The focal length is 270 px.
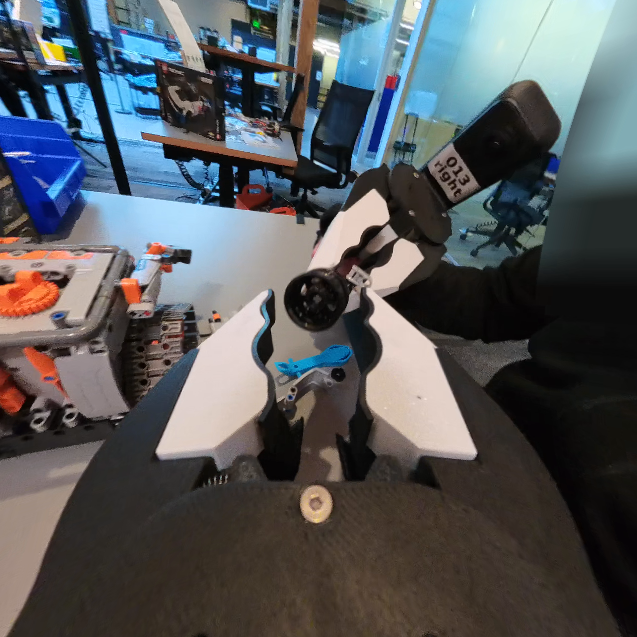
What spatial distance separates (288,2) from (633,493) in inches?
271.14

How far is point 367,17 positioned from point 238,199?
4.916m

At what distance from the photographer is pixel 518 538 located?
0.157 feet

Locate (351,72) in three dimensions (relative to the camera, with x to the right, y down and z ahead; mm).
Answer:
(595, -4473, 4866)

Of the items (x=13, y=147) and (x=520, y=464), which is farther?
(x=13, y=147)

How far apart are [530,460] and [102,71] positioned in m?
6.276

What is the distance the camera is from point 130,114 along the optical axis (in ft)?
13.068

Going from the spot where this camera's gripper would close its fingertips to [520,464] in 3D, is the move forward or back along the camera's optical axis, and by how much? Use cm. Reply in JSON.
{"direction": "back", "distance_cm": 9.3}

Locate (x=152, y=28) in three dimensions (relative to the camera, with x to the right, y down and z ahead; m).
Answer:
(-2.528, -4.421, 4.077)

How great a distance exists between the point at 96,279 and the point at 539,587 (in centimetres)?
22.6

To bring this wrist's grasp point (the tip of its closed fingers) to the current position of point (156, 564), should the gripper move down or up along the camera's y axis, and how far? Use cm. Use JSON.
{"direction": "down", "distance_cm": 5.4}

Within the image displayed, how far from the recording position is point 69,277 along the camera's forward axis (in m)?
0.175

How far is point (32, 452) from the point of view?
0.183 meters

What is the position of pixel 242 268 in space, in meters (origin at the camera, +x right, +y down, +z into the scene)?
(-0.117, -0.076, 0.411)

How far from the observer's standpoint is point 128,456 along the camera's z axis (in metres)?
0.060

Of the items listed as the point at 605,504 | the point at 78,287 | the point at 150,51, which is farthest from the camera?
the point at 150,51

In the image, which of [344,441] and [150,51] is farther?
[150,51]

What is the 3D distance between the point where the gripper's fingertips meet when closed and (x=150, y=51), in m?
6.057

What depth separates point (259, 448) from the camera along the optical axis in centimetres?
7.5

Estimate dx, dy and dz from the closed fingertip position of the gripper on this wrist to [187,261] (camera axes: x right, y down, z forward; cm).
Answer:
(-13.5, -4.3, 12.3)

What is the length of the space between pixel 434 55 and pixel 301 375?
13.744 feet

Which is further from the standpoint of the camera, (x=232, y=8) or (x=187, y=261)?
(x=232, y=8)

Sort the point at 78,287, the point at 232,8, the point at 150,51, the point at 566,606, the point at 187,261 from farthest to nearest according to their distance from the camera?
the point at 232,8, the point at 150,51, the point at 187,261, the point at 78,287, the point at 566,606

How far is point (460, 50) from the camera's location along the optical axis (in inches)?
105.57

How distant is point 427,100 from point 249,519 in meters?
4.263

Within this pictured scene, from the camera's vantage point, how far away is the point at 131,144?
10.447ft

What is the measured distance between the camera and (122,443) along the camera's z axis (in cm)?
6.3
